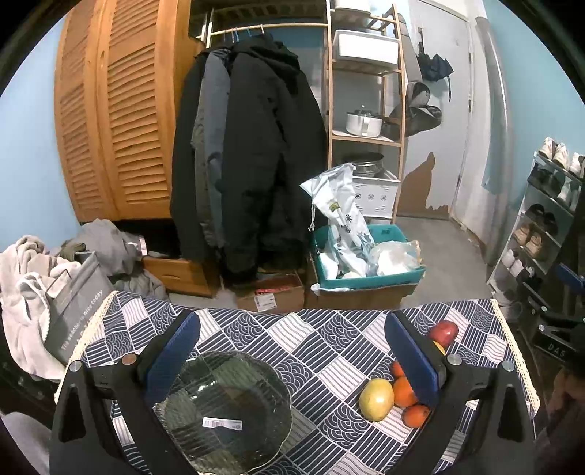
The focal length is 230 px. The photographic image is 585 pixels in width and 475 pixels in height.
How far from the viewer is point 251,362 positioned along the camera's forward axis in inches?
14.44

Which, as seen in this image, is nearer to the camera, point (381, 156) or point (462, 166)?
point (381, 156)

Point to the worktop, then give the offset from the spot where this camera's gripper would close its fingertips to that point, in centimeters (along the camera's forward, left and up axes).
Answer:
(321, 339), offset (30.0, -6.4, -15.8)

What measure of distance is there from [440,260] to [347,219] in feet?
3.214

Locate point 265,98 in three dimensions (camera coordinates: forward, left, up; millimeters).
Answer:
(530, 71, 418)

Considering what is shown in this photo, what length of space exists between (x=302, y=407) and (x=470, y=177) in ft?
6.599

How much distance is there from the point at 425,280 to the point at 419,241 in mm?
429

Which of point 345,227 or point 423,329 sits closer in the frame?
point 423,329

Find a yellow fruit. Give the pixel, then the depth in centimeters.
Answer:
(376, 399), 28.6 centimeters

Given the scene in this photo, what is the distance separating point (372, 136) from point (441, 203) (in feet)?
4.433

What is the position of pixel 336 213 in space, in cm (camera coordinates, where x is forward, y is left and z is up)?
(62.5, -13.0, 9.4)

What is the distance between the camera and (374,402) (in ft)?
0.930

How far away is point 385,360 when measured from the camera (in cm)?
39.9

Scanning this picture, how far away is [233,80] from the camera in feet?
1.594

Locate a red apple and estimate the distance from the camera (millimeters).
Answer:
[444,332], 372 millimeters

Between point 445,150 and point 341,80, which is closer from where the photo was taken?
point 341,80

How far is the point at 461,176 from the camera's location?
145.7 cm

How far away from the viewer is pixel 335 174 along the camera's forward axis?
64.4 cm

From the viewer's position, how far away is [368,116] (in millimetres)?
713

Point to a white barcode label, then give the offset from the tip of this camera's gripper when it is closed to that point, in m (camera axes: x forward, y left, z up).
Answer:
(222, 422), offset (0.162, 0.121, -0.278)

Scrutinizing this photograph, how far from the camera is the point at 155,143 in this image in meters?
0.603
